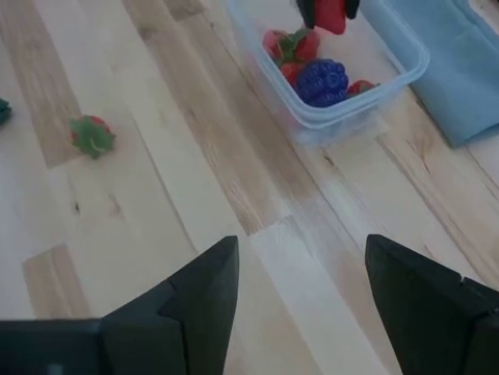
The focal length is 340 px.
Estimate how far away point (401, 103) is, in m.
0.349
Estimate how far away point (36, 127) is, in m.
0.328
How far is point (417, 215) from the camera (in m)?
0.303
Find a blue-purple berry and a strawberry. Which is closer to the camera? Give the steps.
Blue-purple berry: at (322, 82), depth: about 29.8 cm
Strawberry: at (331, 19), depth: about 26.6 cm
Compare the depths: 26.6 < 29.8
Closer: strawberry
